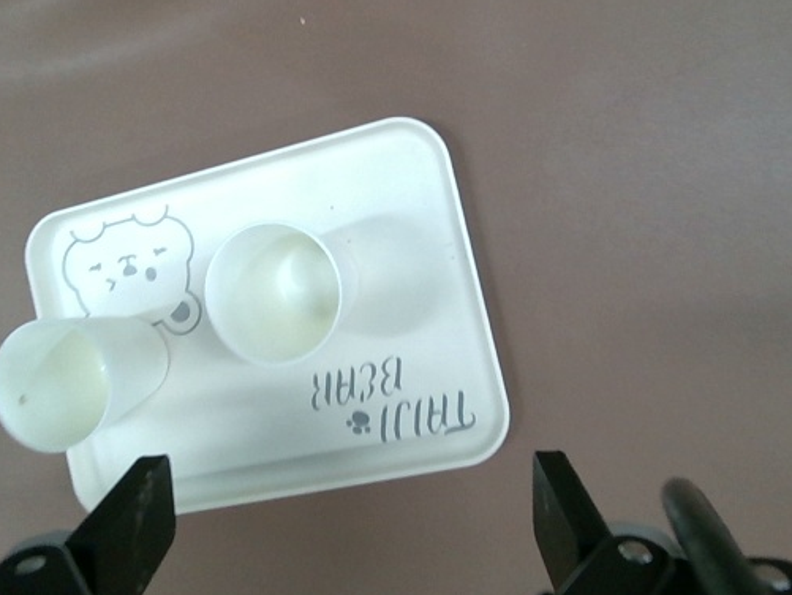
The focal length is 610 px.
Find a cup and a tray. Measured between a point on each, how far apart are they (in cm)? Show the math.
Cup: pixel (67, 375), depth ≈ 36.1 cm
Tray: pixel (400, 396), depth ≈ 39.3 cm
Difference across the image ≈ 20.0 cm
Depth difference = 39.3 − 36.1 = 3.2 cm
Distance = √(difference across the image² + depth difference²) = √(20.0² + 3.2²) = 20.3 cm
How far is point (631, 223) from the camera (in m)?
0.370
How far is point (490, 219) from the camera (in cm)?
38.5
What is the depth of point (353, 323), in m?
0.399
